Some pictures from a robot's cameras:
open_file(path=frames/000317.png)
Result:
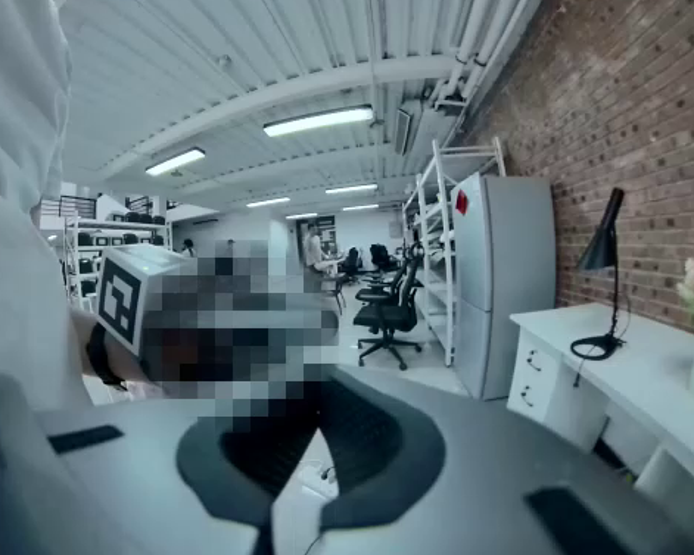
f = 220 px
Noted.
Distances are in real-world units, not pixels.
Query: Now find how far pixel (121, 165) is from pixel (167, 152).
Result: 0.80 m
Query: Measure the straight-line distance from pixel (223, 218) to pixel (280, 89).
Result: 3.35 m
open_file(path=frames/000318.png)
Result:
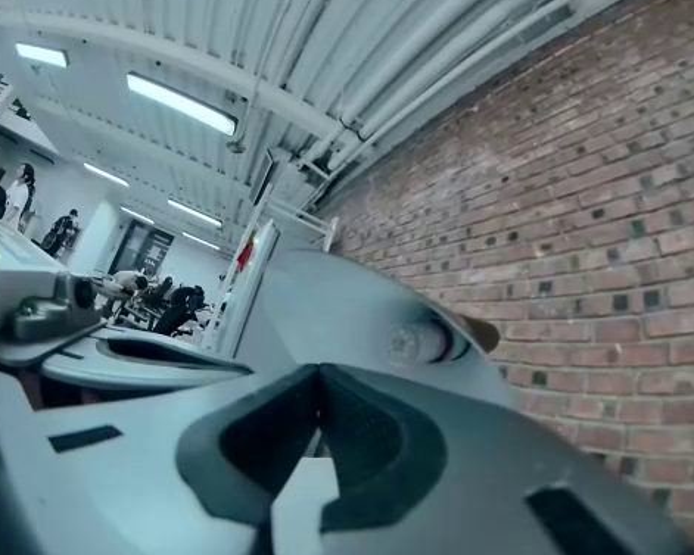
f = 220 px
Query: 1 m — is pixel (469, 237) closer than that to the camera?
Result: Yes
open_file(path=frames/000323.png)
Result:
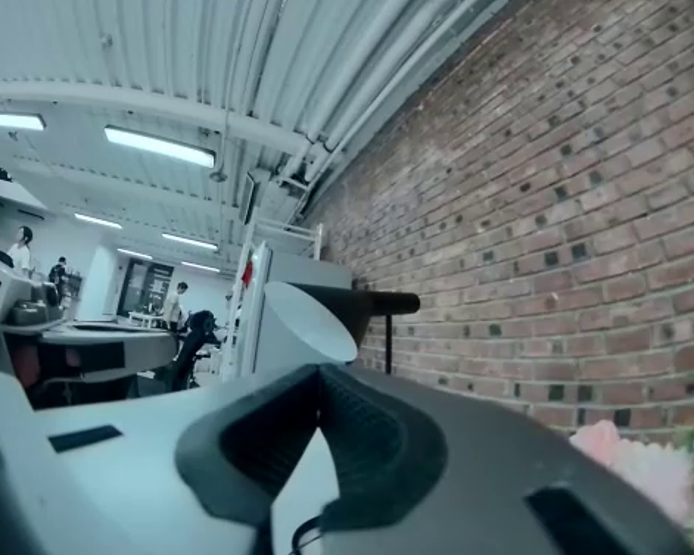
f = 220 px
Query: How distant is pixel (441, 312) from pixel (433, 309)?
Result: 0.04 m
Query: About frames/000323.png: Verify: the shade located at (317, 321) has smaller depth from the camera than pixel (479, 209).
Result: Yes
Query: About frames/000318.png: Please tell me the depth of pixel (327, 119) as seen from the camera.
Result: 1.70 m
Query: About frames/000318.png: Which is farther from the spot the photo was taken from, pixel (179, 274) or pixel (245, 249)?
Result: Pixel (179, 274)
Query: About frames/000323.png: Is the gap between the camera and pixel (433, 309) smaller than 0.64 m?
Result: No
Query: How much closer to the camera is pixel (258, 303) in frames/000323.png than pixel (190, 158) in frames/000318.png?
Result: 1.61 m
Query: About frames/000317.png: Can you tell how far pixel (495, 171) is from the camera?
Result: 1.84 m
